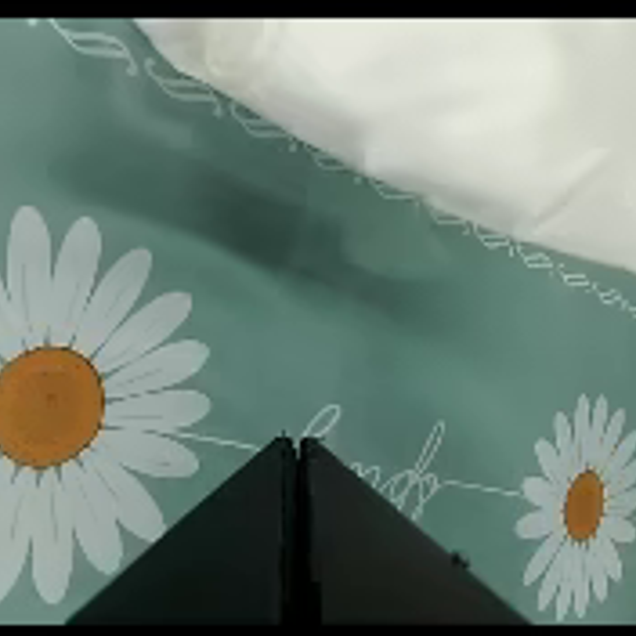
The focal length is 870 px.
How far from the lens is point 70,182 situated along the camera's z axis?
269 millimetres

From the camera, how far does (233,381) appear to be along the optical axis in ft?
1.025

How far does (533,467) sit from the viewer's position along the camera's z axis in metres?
0.436

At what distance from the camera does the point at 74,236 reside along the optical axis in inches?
10.63

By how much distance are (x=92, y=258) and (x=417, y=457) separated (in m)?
0.174

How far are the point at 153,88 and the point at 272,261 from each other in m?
0.075

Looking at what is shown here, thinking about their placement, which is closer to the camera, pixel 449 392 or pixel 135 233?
pixel 135 233

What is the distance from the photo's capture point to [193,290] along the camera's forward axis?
300 mm

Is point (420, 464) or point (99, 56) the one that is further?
point (420, 464)

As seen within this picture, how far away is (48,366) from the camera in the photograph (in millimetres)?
266

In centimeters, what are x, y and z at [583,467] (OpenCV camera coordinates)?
(14.2, 8.0, 46.5)

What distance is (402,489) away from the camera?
1.225ft

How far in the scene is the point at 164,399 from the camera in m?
0.294

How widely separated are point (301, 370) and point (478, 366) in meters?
0.107

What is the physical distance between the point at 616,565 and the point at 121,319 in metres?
0.344

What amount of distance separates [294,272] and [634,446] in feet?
0.889

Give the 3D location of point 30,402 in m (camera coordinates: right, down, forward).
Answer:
(-0.087, 0.026, 0.263)

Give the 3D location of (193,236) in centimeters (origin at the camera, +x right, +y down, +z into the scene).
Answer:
(-4.3, -2.8, 29.9)

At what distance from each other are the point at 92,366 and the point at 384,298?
0.437ft

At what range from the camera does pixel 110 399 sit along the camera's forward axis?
11.05 inches

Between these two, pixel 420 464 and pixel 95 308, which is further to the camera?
pixel 420 464
